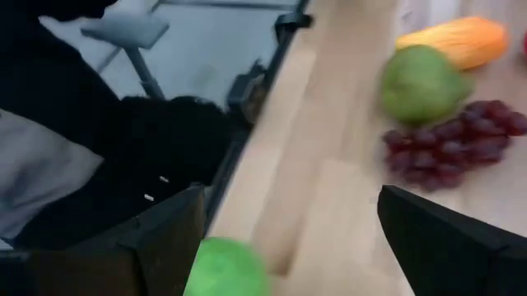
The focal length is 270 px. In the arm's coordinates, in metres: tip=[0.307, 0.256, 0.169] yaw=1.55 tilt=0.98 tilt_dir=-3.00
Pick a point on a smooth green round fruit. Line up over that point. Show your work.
Smooth green round fruit: at (425, 86)
Spot straight below the gripper: (319, 268)
Offset right in the image ≈ 0.121 m
Offset up in the image ≈ 0.145 m
Image right, in the arm's axes = (cos(yaw), sin(yaw)) = (cos(1.55), sin(1.55)) = (0.021, 1.000)
Image up, in the arm's axes = (-sin(yaw), cos(yaw)) = (-1.000, 0.021)
Move = offset right * image right + offset up * image up = 0.121 * (0.021, 1.000) + 0.145 * (-1.000, 0.021) = (-0.142, 0.124) m
Goal = tip + move = (0.307, 0.256) + (-0.142, 0.124) = (0.165, 0.380) m
Distance to move = sqrt((-0.142)^2 + 0.124^2) = 0.189 m
Lined up already (within 0.02 m)? 0.189 >= 0.02, so no
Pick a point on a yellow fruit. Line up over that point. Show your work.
Yellow fruit: at (469, 38)
Spot straight below the gripper: (319, 268)
Offset right in the image ≈ 0.192 m
Offset up in the image ≈ 0.215 m
Image right, in the arm's axes = (cos(yaw), sin(yaw)) = (cos(1.55), sin(1.55)) = (0.021, 1.000)
Image up, in the arm's axes = (-sin(yaw), cos(yaw)) = (-1.000, 0.021)
Move = offset right * image right + offset up * image up = 0.192 * (0.021, 1.000) + 0.215 * (-1.000, 0.021) = (-0.211, 0.197) m
Goal = tip + move = (0.307, 0.256) + (-0.211, 0.197) = (0.096, 0.453) m
Distance to move = sqrt((-0.211)^2 + 0.197^2) = 0.289 m
Lined up already (within 0.02 m)? 0.289 >= 0.02, so no
